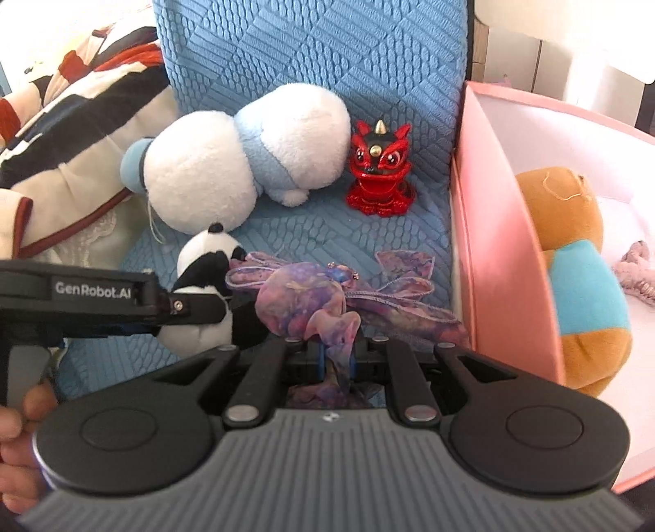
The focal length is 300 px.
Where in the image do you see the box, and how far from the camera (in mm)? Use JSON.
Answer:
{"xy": [508, 229], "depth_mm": 145}

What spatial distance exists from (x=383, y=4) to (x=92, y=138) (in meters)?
0.337

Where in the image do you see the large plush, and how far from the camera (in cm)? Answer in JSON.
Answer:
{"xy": [229, 164], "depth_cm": 25.1}

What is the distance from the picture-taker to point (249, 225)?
29.3 cm

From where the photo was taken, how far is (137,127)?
0.291 metres

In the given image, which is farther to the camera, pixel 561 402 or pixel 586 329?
pixel 586 329

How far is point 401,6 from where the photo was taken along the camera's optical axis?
0.190 m

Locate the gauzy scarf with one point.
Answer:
(328, 287)

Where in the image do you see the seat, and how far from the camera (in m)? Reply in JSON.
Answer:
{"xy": [311, 229], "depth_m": 0.284}

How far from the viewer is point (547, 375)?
87mm

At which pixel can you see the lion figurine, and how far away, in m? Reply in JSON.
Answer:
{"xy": [379, 172], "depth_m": 0.265}

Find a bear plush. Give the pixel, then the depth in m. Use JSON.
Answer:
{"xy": [573, 262], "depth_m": 0.153}

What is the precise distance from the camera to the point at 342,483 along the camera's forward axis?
41 mm

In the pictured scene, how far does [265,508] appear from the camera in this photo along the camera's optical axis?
0.113 ft

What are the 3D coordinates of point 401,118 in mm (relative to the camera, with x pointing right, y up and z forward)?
(66, 139, 269)

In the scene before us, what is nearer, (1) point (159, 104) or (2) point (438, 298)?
(2) point (438, 298)

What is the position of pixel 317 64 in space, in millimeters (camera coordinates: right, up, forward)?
(-17, 192, 253)

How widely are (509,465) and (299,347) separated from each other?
2.89 inches

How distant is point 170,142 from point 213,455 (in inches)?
10.71

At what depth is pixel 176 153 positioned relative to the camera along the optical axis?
0.768 feet

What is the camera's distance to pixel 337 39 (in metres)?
0.227

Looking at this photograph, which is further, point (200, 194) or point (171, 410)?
point (200, 194)

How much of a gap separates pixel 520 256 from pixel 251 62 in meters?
0.315
